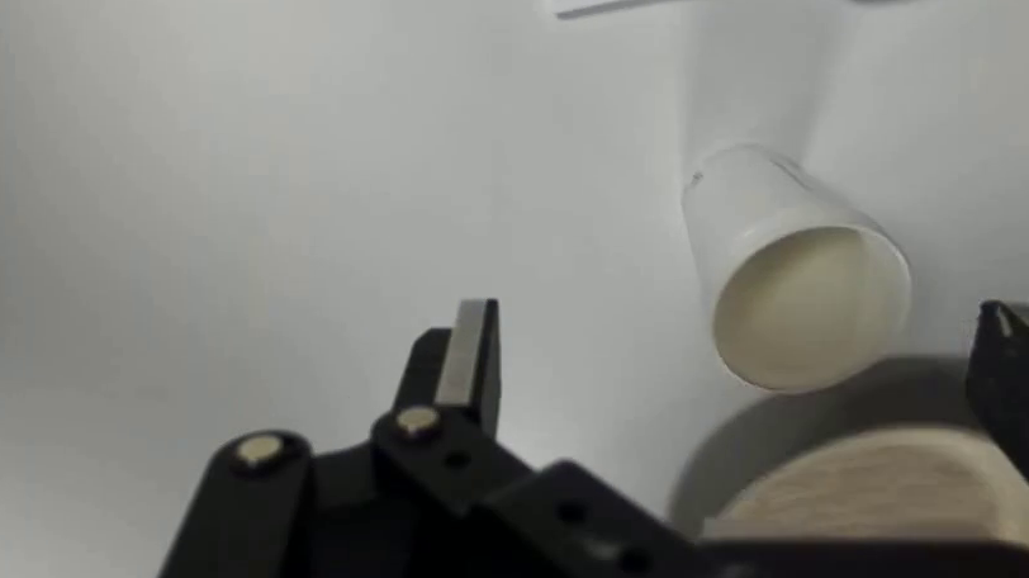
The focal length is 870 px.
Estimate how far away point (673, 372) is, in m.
0.458
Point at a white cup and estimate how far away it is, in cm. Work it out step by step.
Position in the image: (801, 265)
Edges: (700, 285), (889, 241)
Size in pixels = √((889 - 700)² + (285 - 241)²) = 194 px
Actual size ≈ 7.2 cm
Depth = focal length × actual size / size in pixels = 870 × 7.2 / 194 = 32.3 cm
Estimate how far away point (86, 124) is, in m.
0.364
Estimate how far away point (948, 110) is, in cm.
40.2
